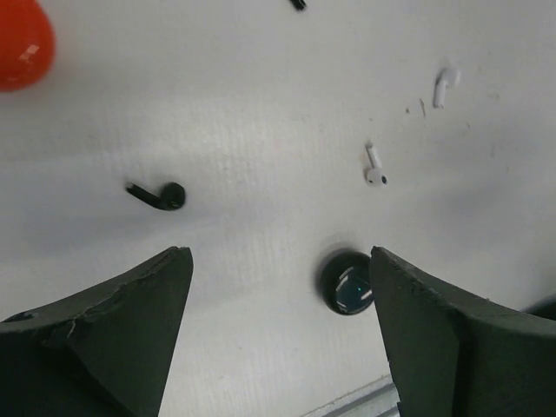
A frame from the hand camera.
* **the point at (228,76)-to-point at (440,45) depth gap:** 61 millimetres
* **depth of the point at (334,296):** 245 millimetres
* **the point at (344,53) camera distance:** 231 millimetres
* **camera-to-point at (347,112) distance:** 241 millimetres
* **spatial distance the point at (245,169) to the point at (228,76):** 57 millimetres
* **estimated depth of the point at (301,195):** 239 millimetres
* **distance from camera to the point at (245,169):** 218 millimetres
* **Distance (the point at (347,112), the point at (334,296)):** 132 millimetres
